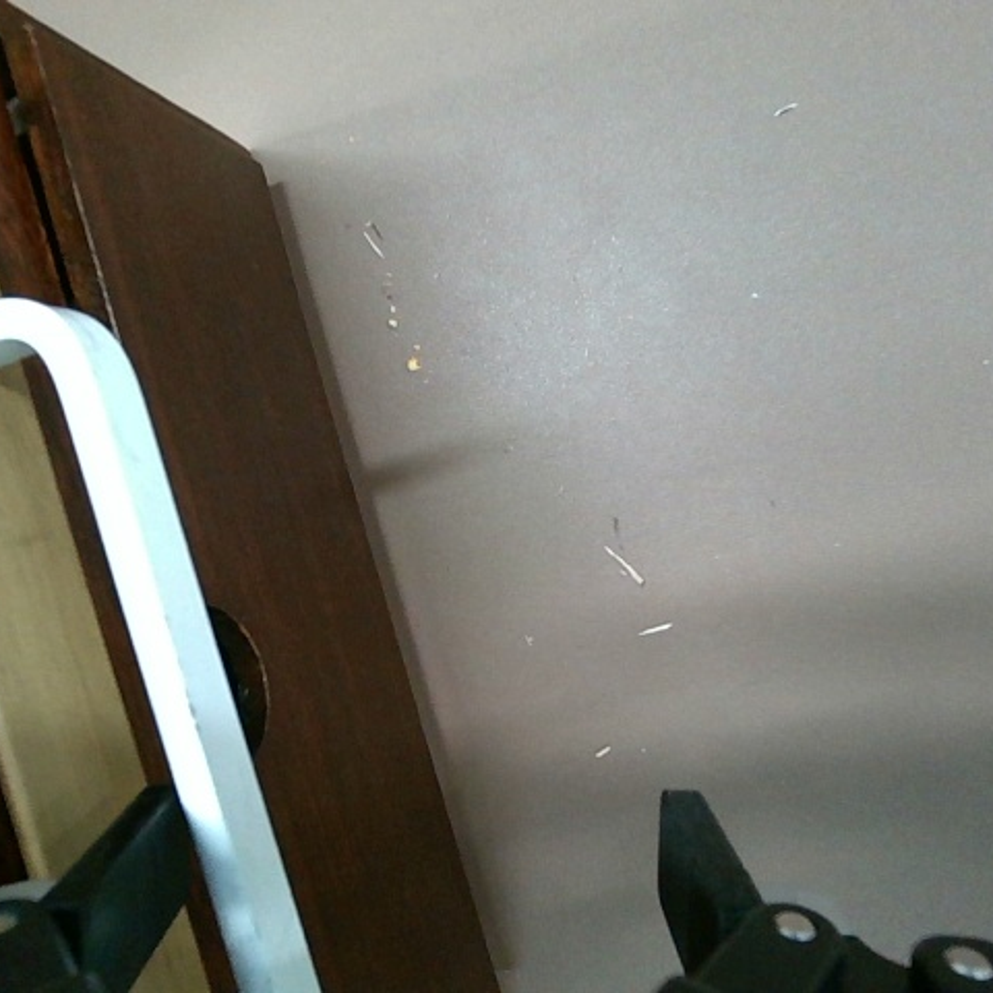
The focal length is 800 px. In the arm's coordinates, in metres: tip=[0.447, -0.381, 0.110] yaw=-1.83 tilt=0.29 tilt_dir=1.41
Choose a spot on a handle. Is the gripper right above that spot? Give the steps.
Handle: pixel (118, 476)
Going straight down, the gripper lands at: (544, 645)
Offset right in the image ≈ -0.039 m
Offset up in the image ≈ 0.071 m
Image right, in the arm's axes = (cos(yaw), sin(yaw)) = (cos(-1.83), sin(-1.83)) = (-0.256, -0.967)
Image up, in the arm's axes = (-sin(yaw), cos(yaw)) = (0.967, -0.256)
Move = offset right × image right + offset up × image up = -0.039 × (-0.256, -0.967) + 0.071 × (0.967, -0.256) = (0.079, 0.020) m
Goal = tip + move = (0.447, -0.381) + (0.079, 0.020) = (0.526, -0.361) m
Distance to move = √(0.079² + 0.020²) = 0.081 m
Lined up (within 0.02 m)? 0.081 ≥ 0.02, so no
